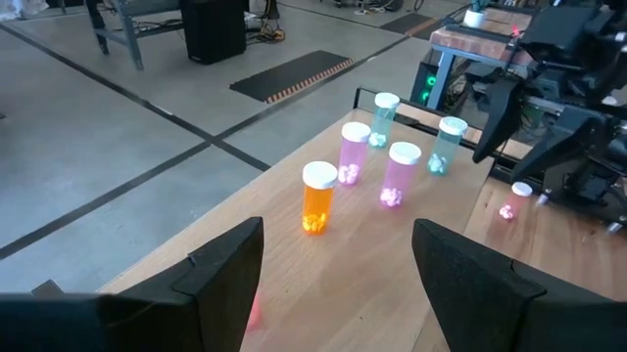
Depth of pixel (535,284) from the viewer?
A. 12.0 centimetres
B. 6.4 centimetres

B.

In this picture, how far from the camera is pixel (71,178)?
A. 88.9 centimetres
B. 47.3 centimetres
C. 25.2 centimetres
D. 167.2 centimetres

D.

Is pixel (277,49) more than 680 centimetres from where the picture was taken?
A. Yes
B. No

B.

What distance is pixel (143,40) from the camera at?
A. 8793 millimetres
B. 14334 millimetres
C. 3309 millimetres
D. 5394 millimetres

C.

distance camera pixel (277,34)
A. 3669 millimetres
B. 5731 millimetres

A.

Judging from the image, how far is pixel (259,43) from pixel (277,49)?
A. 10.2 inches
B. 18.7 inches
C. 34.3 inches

A.

